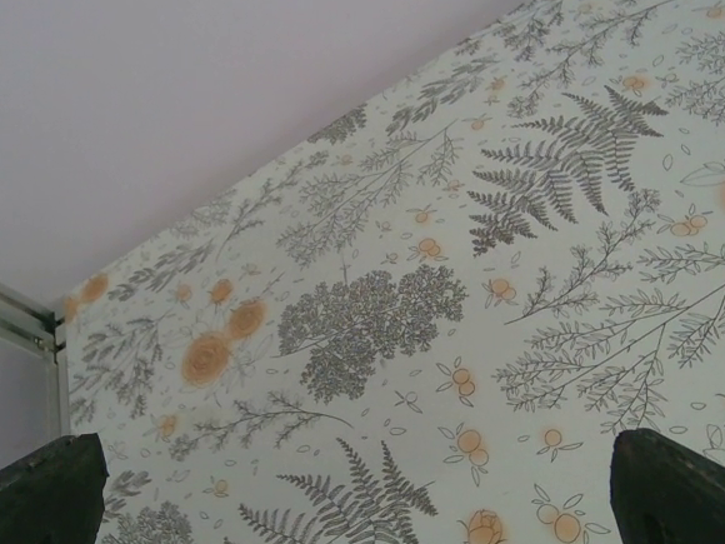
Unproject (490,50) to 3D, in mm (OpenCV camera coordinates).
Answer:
(105, -181, 444)

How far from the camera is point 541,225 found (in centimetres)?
34.5

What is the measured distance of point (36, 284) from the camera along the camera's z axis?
1.591 feet

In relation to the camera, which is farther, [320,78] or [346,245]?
[320,78]

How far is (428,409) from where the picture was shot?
310 millimetres

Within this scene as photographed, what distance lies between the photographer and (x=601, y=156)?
35.4 centimetres

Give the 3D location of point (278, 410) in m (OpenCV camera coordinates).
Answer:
(-0.054, 0.088, 0.345)

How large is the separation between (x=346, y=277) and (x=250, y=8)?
211 millimetres

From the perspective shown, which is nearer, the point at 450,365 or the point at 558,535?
the point at 558,535

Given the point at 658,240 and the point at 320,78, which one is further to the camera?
the point at 320,78

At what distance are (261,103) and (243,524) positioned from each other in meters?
0.32

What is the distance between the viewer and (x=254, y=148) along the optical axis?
1.559 feet

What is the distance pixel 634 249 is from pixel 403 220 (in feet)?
0.49

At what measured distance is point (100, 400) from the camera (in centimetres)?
40.4

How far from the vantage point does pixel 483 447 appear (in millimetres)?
290

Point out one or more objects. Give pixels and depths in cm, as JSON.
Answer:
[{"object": "floral bench", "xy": [563, 282], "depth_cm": 32.0}]

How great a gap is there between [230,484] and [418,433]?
0.399ft

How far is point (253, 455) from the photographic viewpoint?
0.34 metres
